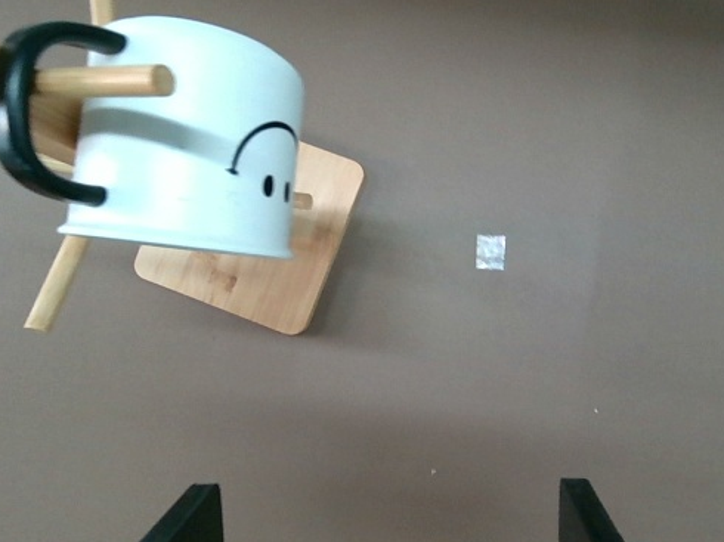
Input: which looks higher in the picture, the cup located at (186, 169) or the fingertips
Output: the cup located at (186, 169)
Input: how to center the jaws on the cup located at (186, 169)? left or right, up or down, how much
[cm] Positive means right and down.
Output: -8, -10
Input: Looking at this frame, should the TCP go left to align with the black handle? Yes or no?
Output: yes
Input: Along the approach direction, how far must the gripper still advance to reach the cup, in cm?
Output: 6
